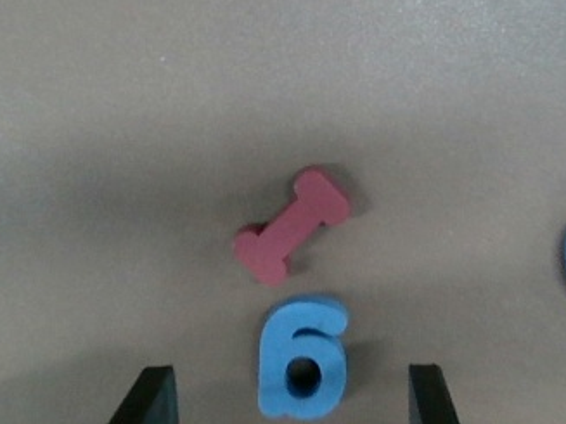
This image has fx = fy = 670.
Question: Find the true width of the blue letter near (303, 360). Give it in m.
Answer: 0.023 meters

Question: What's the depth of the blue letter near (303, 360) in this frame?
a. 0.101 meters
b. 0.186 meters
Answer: b

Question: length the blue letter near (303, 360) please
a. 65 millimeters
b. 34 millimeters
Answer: b

